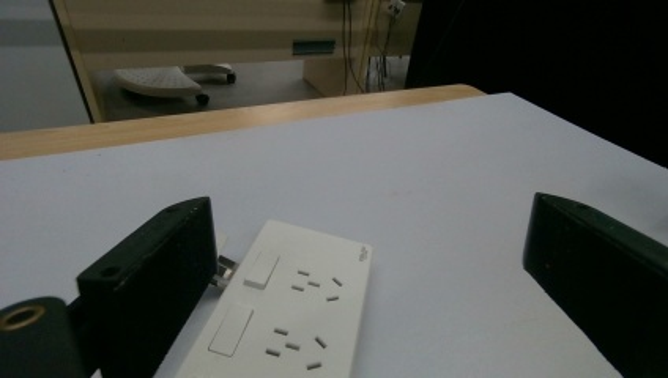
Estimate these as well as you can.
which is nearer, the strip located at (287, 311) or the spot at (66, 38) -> The strip located at (287, 311).
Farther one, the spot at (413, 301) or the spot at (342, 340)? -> The spot at (413, 301).
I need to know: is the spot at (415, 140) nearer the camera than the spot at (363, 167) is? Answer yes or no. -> No.
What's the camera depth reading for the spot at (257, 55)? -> 147.0 cm.
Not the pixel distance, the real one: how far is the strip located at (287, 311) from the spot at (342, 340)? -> 3.7 cm.
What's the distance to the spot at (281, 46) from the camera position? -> 150.0 cm.
